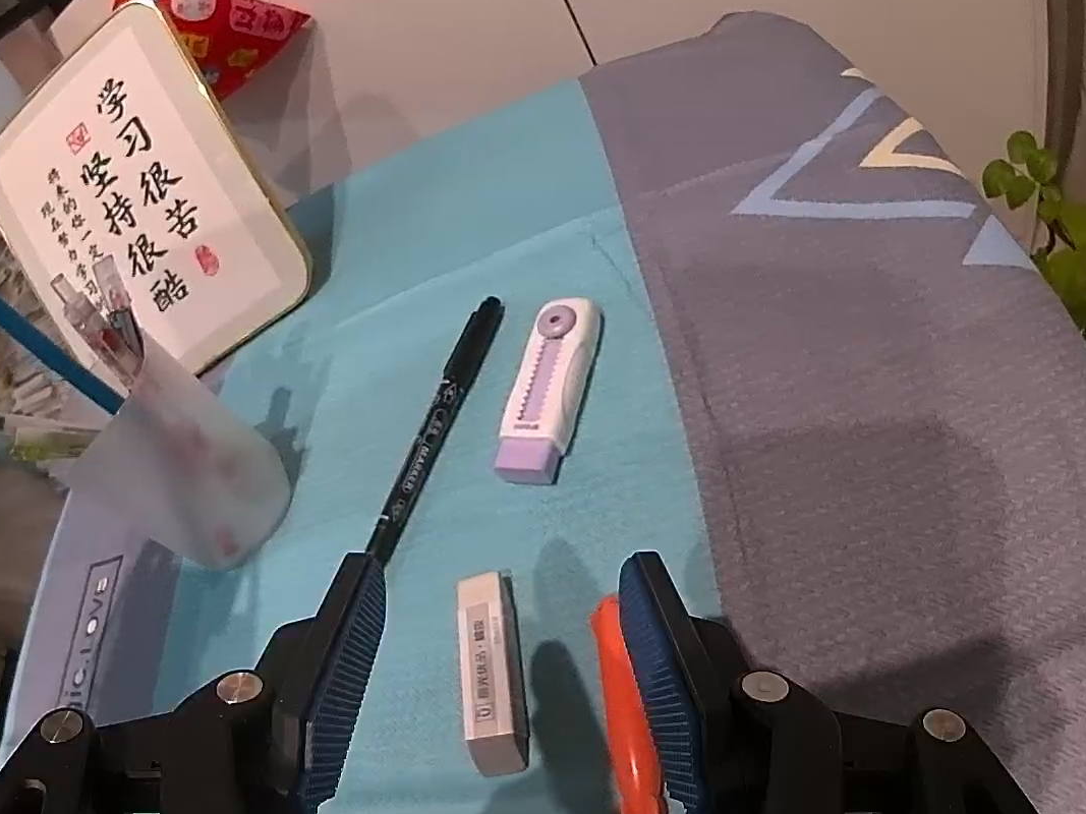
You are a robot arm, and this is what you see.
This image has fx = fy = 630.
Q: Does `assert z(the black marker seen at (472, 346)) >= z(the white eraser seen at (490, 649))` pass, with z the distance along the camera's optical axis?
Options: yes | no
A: yes
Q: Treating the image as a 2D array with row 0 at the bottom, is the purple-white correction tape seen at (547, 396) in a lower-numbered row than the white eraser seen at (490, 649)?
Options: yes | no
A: no
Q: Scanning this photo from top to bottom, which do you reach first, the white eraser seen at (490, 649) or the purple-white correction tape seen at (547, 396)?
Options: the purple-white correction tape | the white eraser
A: the purple-white correction tape
